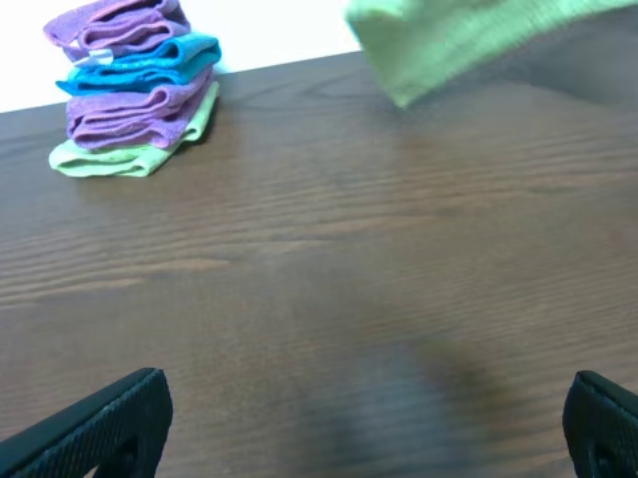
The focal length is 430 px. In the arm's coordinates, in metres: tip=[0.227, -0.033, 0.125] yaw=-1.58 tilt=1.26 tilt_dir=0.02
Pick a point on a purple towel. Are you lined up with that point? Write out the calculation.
Purple towel: at (116, 118)
Going straight down, the gripper lands: below the picture
Offset right in the picture ≈ -0.238 m
Offset up in the picture ≈ 0.320 m
Picture right, in the arm's axes = (cos(yaw), sin(yaw)) = (cos(-1.58), sin(-1.58)) = (-0.009, -1.000)
Picture up, in the arm's axes = (-sin(yaw), cos(yaw)) = (1.000, -0.009)
Move = offset right · picture right + offset up · picture up = -0.238 · (-0.009, -1.000) + 0.320 · (1.000, -0.009) = (0.322, 0.235) m
New position = tip + move = (0.227, -0.033) + (0.322, 0.235) = (0.549, 0.202) m
Distance to move = √(0.322² + 0.235²) = 0.399 m
Lined up (within 0.02 m)? 0.399 ≥ 0.02, so no
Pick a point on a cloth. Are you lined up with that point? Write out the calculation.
Cloth: at (134, 159)
Going straight down, the gripper lands: below the picture
Offset right in the picture ≈ -0.228 m
Offset up in the picture ≈ 0.301 m
Picture right, in the arm's axes = (cos(yaw), sin(yaw)) = (cos(-1.58), sin(-1.58)) = (-0.009, -1.000)
Picture up, in the arm's axes = (-sin(yaw), cos(yaw)) = (1.000, -0.009)
Move = offset right · picture right + offset up · picture up = -0.228 · (-0.009, -1.000) + 0.301 · (1.000, -0.009) = (0.303, 0.225) m
New position = tip + move = (0.227, -0.033) + (0.303, 0.225) = (0.530, 0.192) m
Distance to move = √(0.303² + 0.225²) = 0.377 m
Lined up (within 0.02 m)? 0.377 ≥ 0.02, so no
